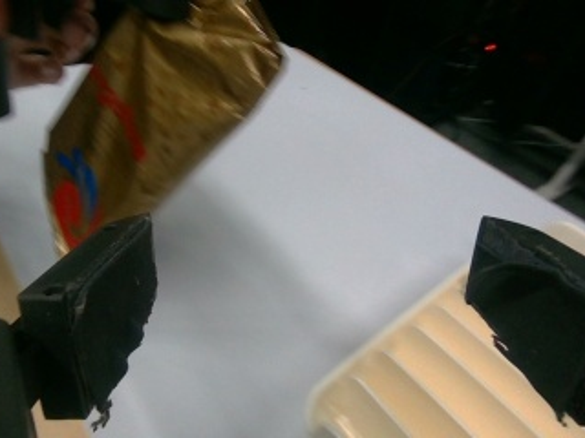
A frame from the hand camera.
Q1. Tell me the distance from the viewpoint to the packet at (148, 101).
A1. It's 17.1 cm away.

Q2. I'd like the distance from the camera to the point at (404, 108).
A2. Looks like 175.8 cm.

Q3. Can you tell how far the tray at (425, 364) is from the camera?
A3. About 24.0 cm.

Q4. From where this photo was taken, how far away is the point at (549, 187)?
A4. Depth: 166.4 cm.

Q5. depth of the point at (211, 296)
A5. Looks like 30.0 cm.

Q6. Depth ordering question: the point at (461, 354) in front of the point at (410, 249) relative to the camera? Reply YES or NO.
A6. YES

